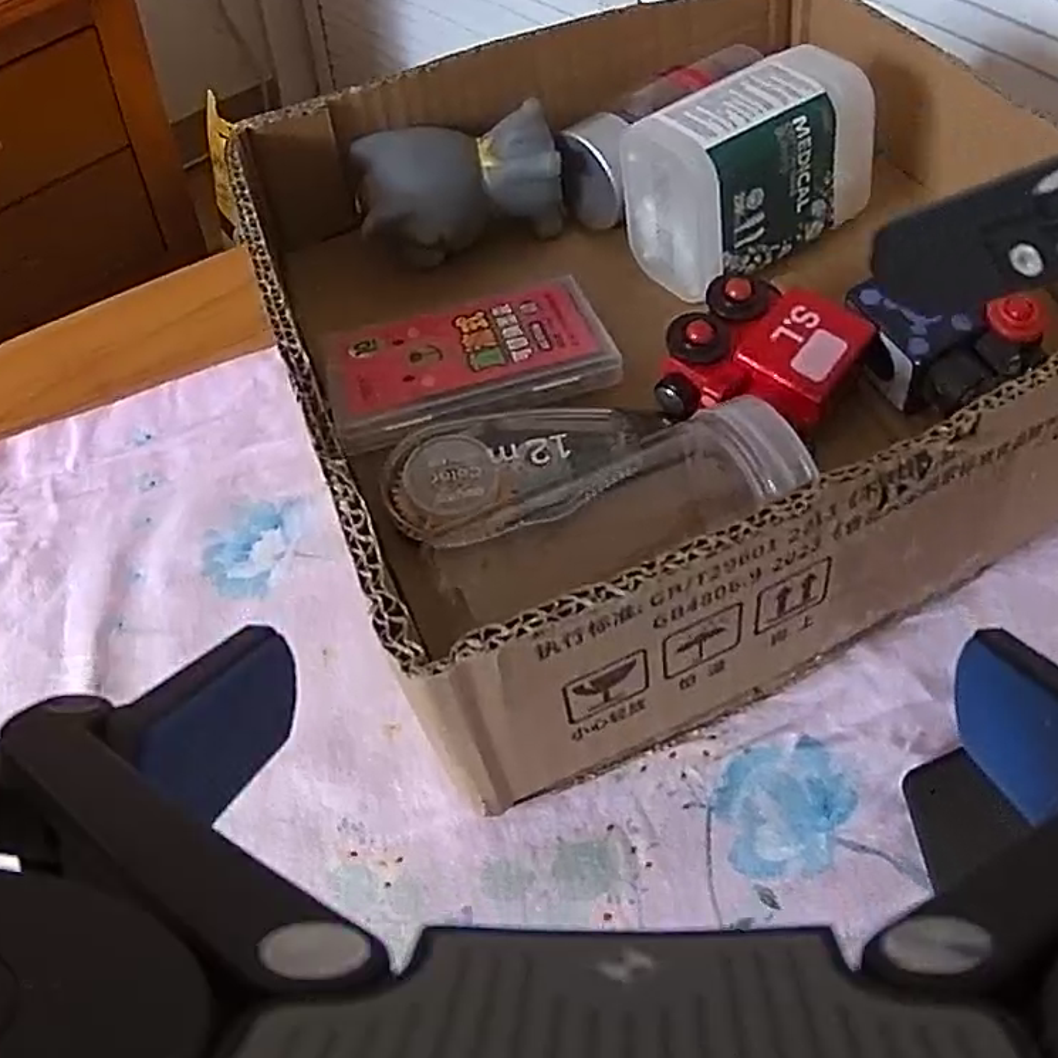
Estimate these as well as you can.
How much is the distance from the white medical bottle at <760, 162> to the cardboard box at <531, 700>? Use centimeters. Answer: 19.1 centimeters
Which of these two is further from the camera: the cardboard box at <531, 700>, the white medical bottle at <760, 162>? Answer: the white medical bottle
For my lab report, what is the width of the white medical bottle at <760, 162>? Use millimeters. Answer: 65 millimeters
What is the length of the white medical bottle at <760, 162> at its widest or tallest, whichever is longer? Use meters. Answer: 0.095 meters
